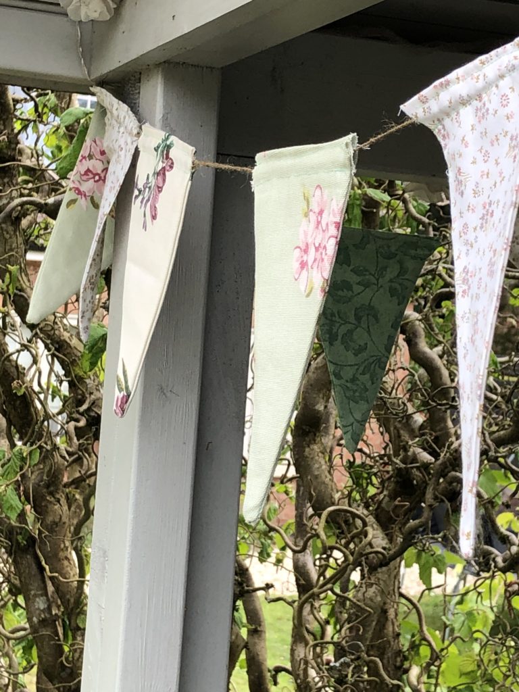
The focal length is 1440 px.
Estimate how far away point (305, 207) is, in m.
0.876
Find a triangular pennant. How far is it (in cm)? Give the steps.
Pixel: (290, 287)
Opposite edges: (254, 522), (312, 146)
Span in pixels = √((312 − 254)² + (522 − 146)²) = 380 px
Physical span ≈ 23.2 cm
Depth = focal length × physical span ÷ span in pixels = 1440 × 23.2 ÷ 380 = 87.9 cm
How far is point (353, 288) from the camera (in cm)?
141.0
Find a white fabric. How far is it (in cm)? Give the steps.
Pixel: (149, 249)
Opposite edges: (122, 415), (170, 135)
Span in pixels = √((170 − 122)² + (415 − 135)²) = 284 px
Physical span ≈ 19.9 cm
Depth = focal length × physical span ÷ span in pixels = 1440 × 19.9 ÷ 284 = 100.9 cm
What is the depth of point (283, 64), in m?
1.178
